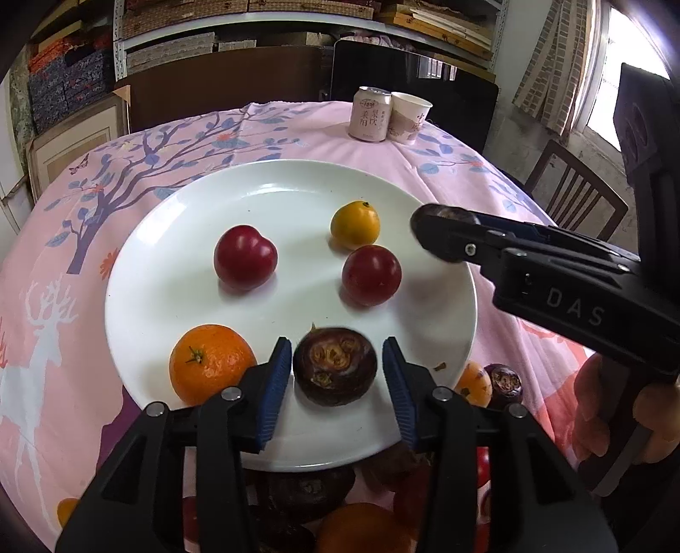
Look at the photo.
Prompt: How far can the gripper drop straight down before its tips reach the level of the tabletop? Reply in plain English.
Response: The tool tip's height over the tabletop is 2.9 centimeters.

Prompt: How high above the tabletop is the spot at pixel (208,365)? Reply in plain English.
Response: Relative to the tabletop, the height of the spot at pixel (208,365) is 4.6 centimeters.

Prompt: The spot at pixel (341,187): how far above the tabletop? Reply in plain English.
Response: Relative to the tabletop, the height of the spot at pixel (341,187) is 1.8 centimeters.

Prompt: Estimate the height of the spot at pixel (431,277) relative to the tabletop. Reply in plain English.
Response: Relative to the tabletop, the height of the spot at pixel (431,277) is 1.6 centimeters.

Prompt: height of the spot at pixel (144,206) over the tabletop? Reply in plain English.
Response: Measured up from the tabletop, the spot at pixel (144,206) is at 0.0 centimeters.

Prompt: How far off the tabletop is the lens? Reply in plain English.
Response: The camera is 15.3 centimeters above the tabletop.

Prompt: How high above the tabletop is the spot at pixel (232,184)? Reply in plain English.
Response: Measured up from the tabletop, the spot at pixel (232,184) is at 2.2 centimeters.

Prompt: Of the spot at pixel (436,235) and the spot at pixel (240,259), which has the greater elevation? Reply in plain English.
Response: Of the spot at pixel (436,235) and the spot at pixel (240,259), the spot at pixel (436,235) is higher.

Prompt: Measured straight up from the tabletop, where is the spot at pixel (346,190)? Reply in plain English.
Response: The spot at pixel (346,190) is 1.8 centimeters above the tabletop.

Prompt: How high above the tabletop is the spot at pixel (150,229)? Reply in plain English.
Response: The spot at pixel (150,229) is 2.9 centimeters above the tabletop.

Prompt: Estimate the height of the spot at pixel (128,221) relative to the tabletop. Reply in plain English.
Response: Measured up from the tabletop, the spot at pixel (128,221) is at 0.0 centimeters.

